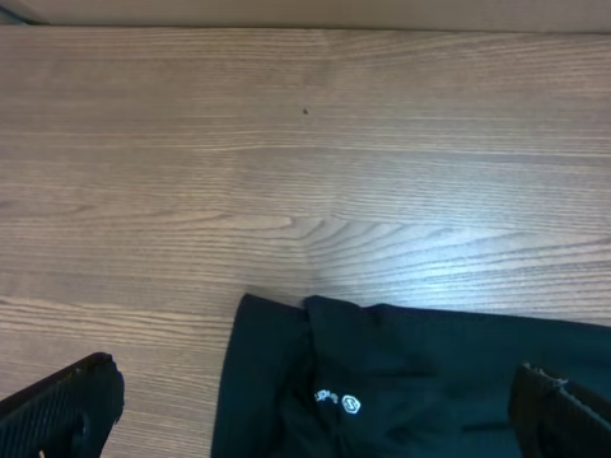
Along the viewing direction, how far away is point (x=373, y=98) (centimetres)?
Close to 51.4 cm.

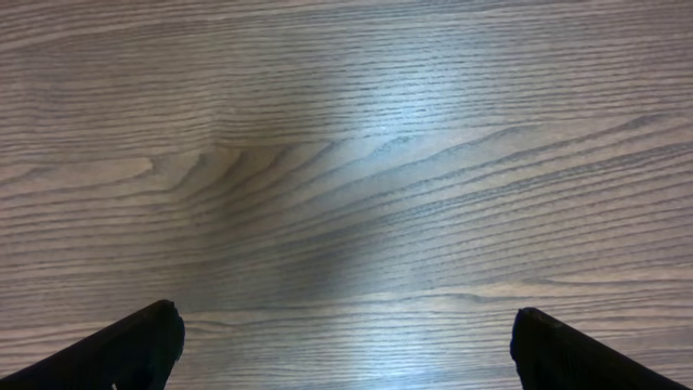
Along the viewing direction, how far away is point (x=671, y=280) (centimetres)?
Close to 27.8 cm.

